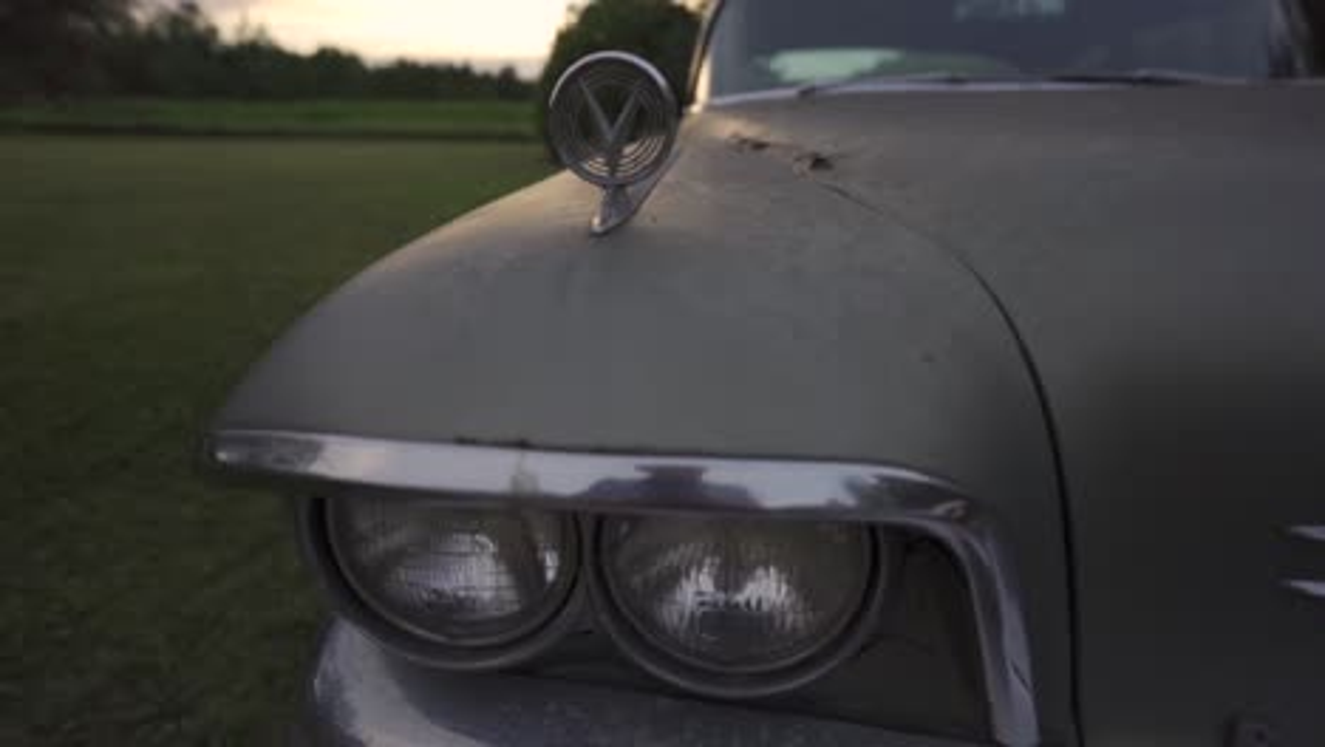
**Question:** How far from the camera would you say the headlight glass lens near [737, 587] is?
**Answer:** Close to 1.019 m.

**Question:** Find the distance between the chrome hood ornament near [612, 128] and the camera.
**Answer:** Close to 1.123 m.

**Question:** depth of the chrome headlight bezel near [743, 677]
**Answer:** 1.020 m or so.

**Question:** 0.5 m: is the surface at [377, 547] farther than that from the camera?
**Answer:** yes

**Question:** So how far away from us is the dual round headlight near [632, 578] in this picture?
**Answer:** Maybe 1.032 m.

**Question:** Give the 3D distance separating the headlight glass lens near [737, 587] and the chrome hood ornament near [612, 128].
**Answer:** ~0.295 m

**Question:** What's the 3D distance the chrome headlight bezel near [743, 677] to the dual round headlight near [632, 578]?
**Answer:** It's about 0.082 m.

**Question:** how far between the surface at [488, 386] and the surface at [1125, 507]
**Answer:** Just about 0.349 m.

